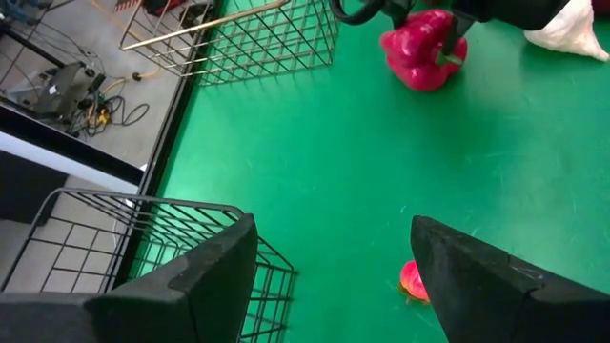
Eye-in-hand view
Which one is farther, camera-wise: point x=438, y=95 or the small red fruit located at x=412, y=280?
point x=438, y=95
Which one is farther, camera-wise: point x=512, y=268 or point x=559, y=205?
point x=559, y=205
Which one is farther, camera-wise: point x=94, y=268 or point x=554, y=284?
point x=94, y=268
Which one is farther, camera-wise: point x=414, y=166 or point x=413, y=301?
point x=414, y=166
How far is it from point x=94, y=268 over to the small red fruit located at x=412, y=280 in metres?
about 2.104 metres
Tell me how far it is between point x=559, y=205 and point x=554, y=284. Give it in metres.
about 0.228 metres
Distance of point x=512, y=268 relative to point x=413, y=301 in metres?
about 0.210 metres
